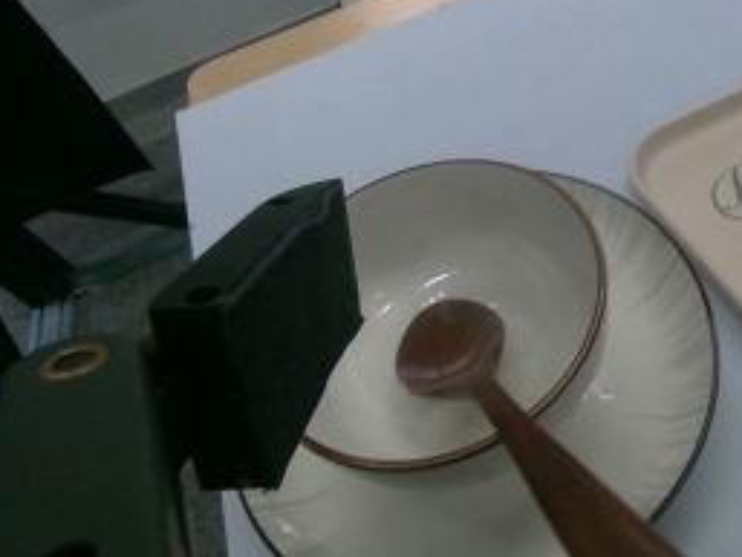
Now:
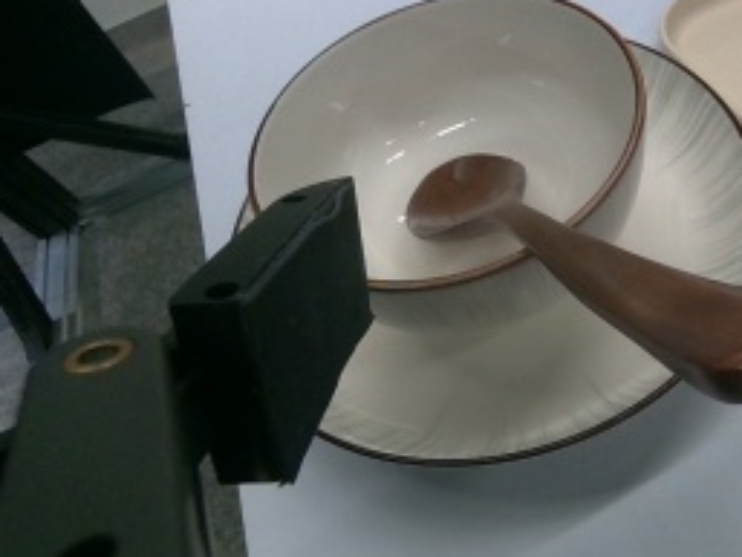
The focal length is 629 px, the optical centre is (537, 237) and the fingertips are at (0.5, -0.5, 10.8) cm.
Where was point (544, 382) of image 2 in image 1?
[520, 525]
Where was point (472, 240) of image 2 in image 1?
[453, 402]
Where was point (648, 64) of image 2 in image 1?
[614, 218]
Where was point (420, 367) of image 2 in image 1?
[404, 511]
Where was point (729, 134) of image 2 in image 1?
[690, 283]
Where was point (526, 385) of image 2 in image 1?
[504, 528]
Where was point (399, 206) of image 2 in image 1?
[387, 355]
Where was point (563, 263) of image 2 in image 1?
[526, 463]
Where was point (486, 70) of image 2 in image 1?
[468, 228]
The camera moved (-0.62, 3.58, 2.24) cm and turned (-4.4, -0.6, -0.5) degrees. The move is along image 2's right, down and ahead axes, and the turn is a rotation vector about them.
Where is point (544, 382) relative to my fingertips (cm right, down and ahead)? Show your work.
In image 1: (520, 525)
Lens distortion: small
Corrected for the turn = (520, 525) rotated by (4.4, 0.6, 0.5) degrees = (525, 468)
Shift in y = 468 - 382 = 86 px
Pixels from centre = 468 - 237 = 231 px
Depth = (focal length * move down - pixels from centre * move ahead) / shift = (629 * 3.58 - 231 * 2.24) / 86 = (2251.82 - 517.44) / 86 = 1734.38 / 86 = 20.2 cm
Right of the camera = (x - centre x) * depth / focal length = (544 - 537) * 20.2 / 629 = 0.2 cm
Down from the camera = (y - centre y) * depth / focal length = (382 - 237) * 20.2 / 629 = 4.7 cm
Offset = (right, down, depth) - fingertips = (0.2, 4.7, 20.2) - (0.5, -0.5, 10.8) = (-0.3, 5.2, 9.4) cm
Would the fingertips close on that exact spot? no
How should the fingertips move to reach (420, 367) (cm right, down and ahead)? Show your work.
In image 1: (404, 511)
Lens distortion: small
Corrected for the turn = (404, 511) rotated by (4.4, 0.6, 0.5) degrees = (413, 454)
Shift in y = 454 - 367 = 87 px
Pixels from centre = 454 - 237 = 217 px
Depth = (focal length * move down - pixels from centre * move ahead) / shift = (629 * 3.58 - 217 * 2.24) / 87 = (2251.82 - 486.08) / 87 = 1765.74 / 87 = 20.3 cm
Right of the camera = (x - centre x) * depth / focal length = (420 - 537) * 20.3 / 629 = -3.8 cm
Down from the camera = (y - centre y) * depth / focal length = (367 - 237) * 20.3 / 629 = 4.2 cm
Offset = (right, down, depth) - fingertips = (-3.8, 4.2, 20.3) - (0.5, -0.5, 10.8) = (-4.3, 4.7, 9.5) cm
Would the fingertips close on that exact spot? no
